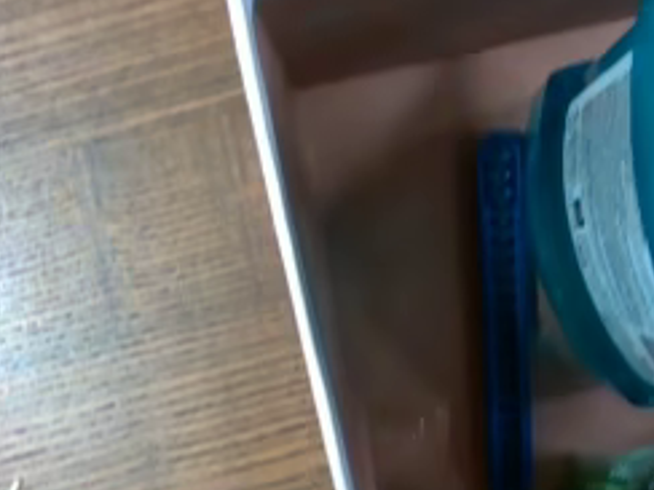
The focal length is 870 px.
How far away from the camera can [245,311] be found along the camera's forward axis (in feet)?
0.72

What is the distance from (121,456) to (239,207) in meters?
0.07

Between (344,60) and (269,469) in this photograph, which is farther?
(269,469)

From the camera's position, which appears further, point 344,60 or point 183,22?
point 183,22

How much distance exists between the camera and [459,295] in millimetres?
214

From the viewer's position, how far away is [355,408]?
0.22 metres

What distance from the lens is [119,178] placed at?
0.22 meters

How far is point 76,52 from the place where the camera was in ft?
0.74

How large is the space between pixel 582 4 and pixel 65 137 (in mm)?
128

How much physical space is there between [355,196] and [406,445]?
0.207 ft

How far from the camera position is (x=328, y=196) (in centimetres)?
21.8

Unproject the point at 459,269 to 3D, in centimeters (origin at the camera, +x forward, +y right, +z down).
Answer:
(21.4, 3.4, 0.6)

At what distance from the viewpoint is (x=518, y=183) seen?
0.21 meters

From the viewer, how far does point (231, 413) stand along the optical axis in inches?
8.66

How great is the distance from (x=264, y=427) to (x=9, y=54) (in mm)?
111

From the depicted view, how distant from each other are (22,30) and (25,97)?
0.02 m

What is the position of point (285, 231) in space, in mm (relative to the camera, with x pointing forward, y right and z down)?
(128, -6, -2)

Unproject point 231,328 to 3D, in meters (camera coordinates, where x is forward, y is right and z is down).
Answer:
(0.220, -0.023, 0.021)

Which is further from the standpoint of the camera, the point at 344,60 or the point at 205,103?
the point at 205,103

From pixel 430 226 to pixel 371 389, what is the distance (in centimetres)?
4.3

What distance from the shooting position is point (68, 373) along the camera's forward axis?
22.4cm
